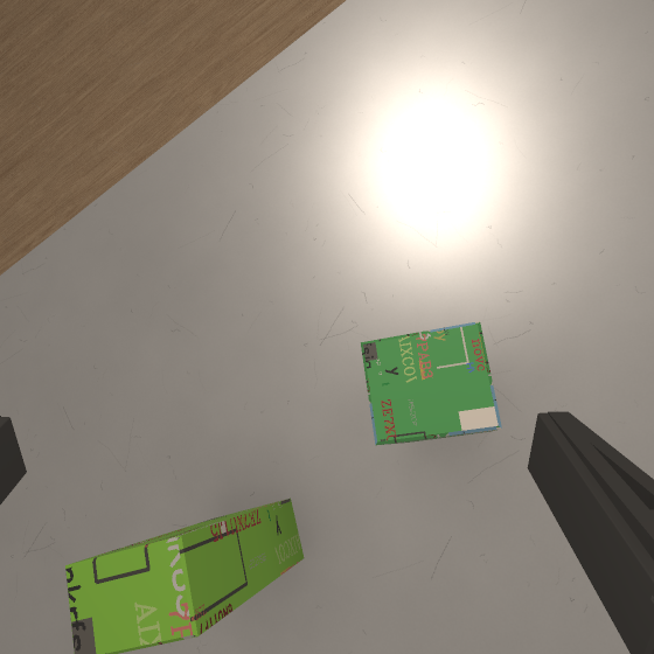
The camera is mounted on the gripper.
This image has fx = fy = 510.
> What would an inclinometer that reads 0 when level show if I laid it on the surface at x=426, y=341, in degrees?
0
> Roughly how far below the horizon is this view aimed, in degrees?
71
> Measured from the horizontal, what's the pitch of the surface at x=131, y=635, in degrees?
0
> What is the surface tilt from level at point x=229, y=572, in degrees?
90
